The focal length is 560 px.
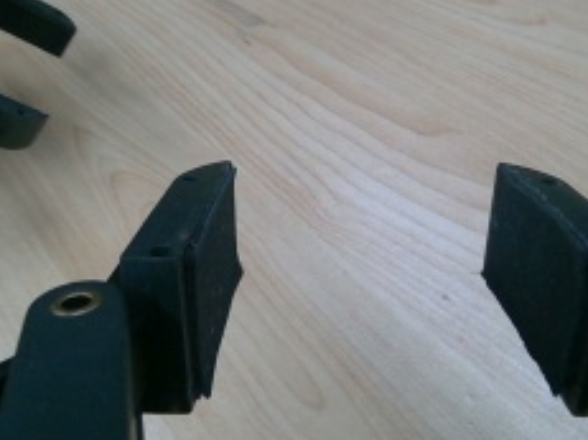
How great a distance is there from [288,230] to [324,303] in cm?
3.9

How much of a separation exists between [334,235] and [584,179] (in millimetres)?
109

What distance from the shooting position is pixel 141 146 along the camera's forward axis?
0.284m

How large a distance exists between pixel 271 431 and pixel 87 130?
0.189 m

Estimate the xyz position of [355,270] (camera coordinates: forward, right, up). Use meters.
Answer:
(0.222, 0.025, -0.020)

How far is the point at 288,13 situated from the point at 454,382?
9.29 inches

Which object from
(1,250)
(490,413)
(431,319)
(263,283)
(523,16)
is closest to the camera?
(490,413)

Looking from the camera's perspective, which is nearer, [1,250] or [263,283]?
[263,283]

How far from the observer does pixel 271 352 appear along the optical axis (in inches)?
8.23

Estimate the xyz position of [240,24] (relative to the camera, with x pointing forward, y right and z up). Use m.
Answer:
(0.333, -0.033, 0.120)

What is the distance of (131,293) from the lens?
0.074m

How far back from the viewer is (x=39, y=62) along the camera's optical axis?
0.341 metres

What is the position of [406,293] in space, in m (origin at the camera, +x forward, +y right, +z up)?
(0.213, 0.043, -0.028)

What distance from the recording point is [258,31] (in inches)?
12.80

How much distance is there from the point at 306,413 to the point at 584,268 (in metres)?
0.139

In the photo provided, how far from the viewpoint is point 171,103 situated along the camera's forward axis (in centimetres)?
30.0

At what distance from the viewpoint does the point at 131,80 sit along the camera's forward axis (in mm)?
317

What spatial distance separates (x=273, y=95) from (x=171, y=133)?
57mm

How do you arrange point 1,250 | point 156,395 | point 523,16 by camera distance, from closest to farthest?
point 156,395
point 1,250
point 523,16

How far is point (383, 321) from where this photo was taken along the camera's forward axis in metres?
0.208

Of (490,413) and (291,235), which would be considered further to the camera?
(291,235)

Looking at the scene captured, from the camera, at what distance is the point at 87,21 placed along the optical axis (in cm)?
36.0
